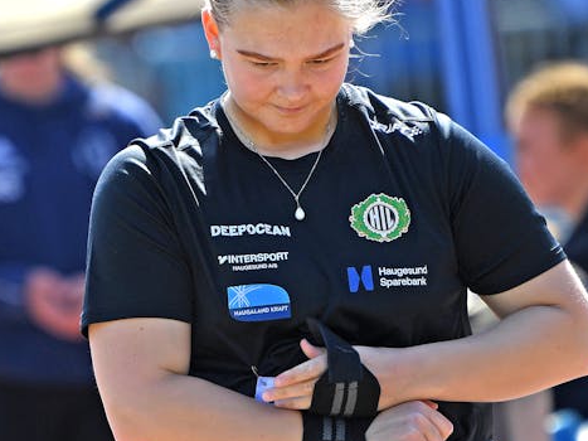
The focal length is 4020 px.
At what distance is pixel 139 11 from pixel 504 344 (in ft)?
18.8

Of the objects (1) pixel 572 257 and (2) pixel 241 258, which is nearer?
(2) pixel 241 258

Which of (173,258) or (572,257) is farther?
(572,257)

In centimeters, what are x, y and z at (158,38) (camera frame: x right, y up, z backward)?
(-83, 111, -2464)

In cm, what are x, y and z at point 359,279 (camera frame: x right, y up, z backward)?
(9, -8, -560)

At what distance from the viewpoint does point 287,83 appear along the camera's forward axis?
18.4ft

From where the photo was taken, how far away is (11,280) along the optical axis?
34.7 ft

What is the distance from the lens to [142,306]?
5.55m

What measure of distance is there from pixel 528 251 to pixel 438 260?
6.4 inches

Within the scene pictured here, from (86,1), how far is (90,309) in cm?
556

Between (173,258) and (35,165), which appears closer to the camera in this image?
(173,258)

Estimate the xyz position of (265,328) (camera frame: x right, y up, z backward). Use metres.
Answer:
(-0.04, -0.15, -5.59)

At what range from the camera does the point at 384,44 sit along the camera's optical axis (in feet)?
76.9

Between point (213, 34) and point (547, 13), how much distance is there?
18481 mm

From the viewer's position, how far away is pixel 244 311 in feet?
18.3

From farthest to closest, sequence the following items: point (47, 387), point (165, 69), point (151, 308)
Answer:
point (165, 69) > point (47, 387) > point (151, 308)

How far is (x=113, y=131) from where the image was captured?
11.0m

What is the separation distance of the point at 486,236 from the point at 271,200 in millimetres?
327

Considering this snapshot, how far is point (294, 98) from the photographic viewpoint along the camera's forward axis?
560 centimetres

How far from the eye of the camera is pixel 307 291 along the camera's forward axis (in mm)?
5567

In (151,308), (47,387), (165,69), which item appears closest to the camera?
(151,308)

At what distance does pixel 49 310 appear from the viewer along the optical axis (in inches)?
407

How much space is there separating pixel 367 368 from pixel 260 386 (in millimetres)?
176
